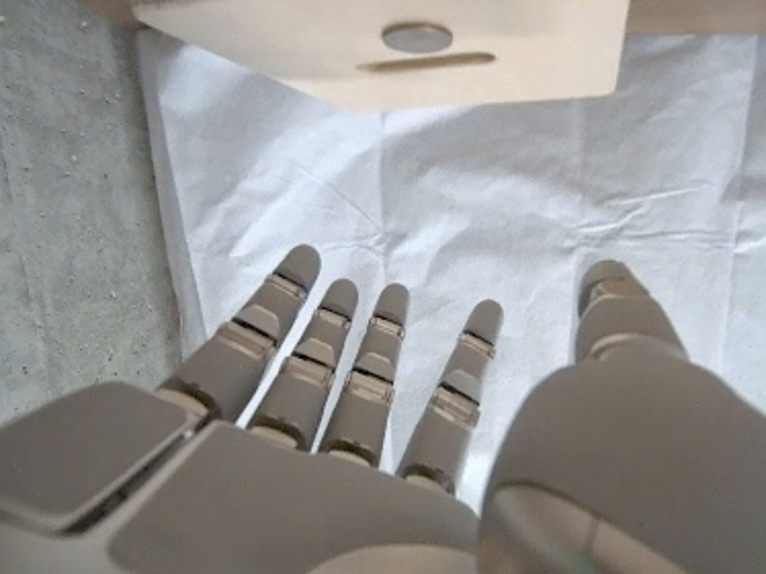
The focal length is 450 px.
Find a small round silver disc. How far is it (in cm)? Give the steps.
Location: (420, 39)
Edge pixels: (381, 38), (451, 38)
Size in the image = 451 - 381 = 70 px
Real size ≈ 2.3 cm
Depth = focal length × real size / size in the image = 450 × 2.3 / 70 = 14.8 cm
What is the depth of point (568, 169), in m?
0.492
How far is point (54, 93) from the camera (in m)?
0.402
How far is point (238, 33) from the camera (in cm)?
15.6
